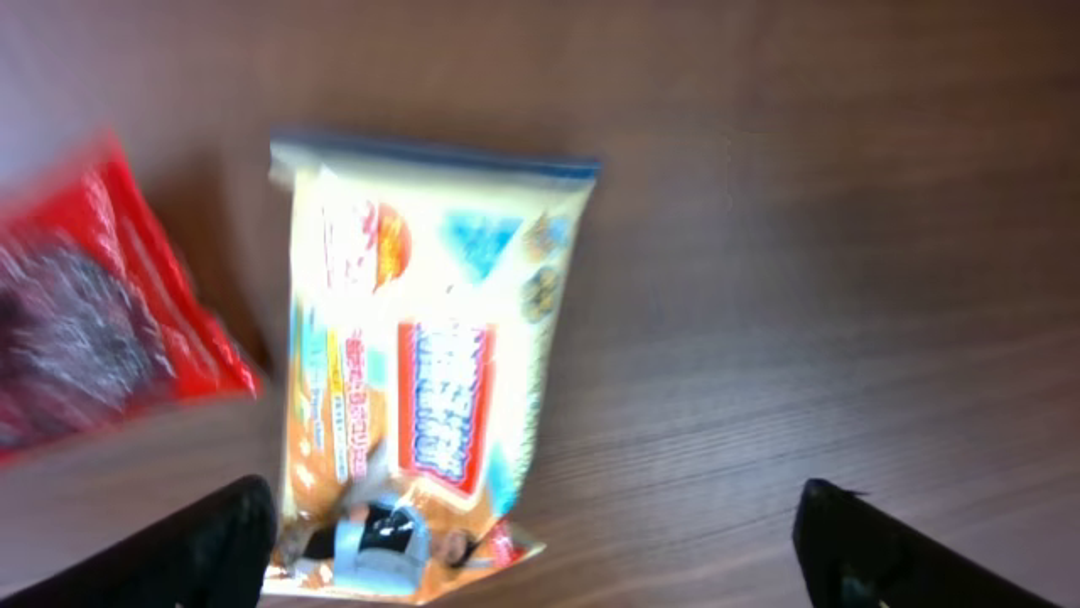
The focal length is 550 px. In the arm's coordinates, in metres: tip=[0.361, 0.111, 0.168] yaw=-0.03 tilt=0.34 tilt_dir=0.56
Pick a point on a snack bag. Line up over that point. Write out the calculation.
Snack bag: at (429, 372)
Spot straight below the gripper: (441, 311)
Error right in the image ≈ -0.006 m
Error up in the image ≈ -0.026 m
Image right, in the arm's axes = (cos(yaw), sin(yaw)) = (cos(-0.03), sin(-0.03)) = (1.000, -0.030)
Image up, in the arm's axes = (-sin(yaw), cos(yaw)) = (0.030, 1.000)
Move = error right × image right + error up × image up = -0.006 × (1.000, -0.030) + (-0.026) × (0.030, 1.000) = (-0.007, -0.026) m
Target = tip + move = (0.361, 0.111) + (-0.007, -0.026) = (0.354, 0.085) m
Length of the move = √((-0.007)² + (-0.026)²) = 0.027 m
Lined up before the move (within 0.02 m)? 0.027 ≥ 0.02, so no
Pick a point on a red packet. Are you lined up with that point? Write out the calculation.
Red packet: at (85, 321)
Spot straight below the gripper: (441, 311)
Error right in the image ≈ -0.129 m
Error up in the image ≈ 0.000 m
Image right, in the arm's axes = (cos(yaw), sin(yaw)) = (cos(-0.03), sin(-0.03)) = (1.000, -0.030)
Image up, in the arm's axes = (-sin(yaw), cos(yaw)) = (0.030, 1.000)
Move = error right × image right + error up × image up = -0.129 × (1.000, -0.030) + 0.000 × (0.030, 1.000) = (-0.129, 0.004) m
Target = tip + move = (0.361, 0.111) + (-0.129, 0.004) = (0.232, 0.115) m
Length of the move = √((-0.129)² + 0.004²) = 0.129 m
Lined up (within 0.02 m)? 0.129 ≥ 0.02, so no
